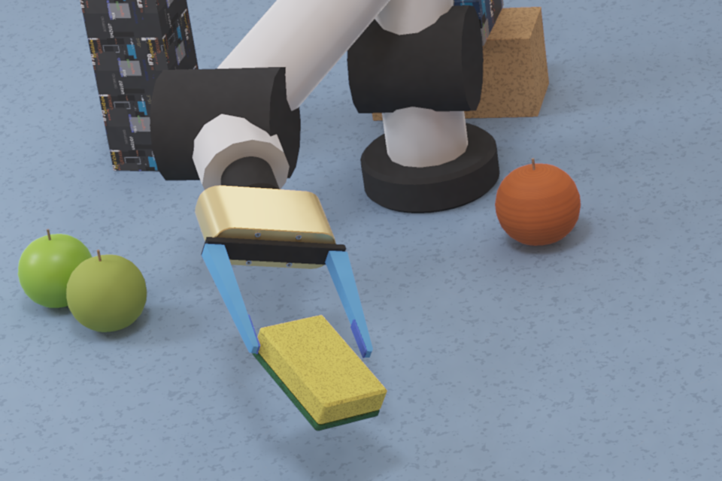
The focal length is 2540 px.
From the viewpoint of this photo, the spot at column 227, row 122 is 2.1 metres away.
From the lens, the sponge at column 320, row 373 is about 1.9 metres away.
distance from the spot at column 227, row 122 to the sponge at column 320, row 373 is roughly 0.3 metres
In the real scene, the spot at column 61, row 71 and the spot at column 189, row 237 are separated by 0.4 metres, point to point.
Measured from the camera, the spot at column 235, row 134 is 2.0 metres away.
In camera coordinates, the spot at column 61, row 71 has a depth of 2.6 metres.
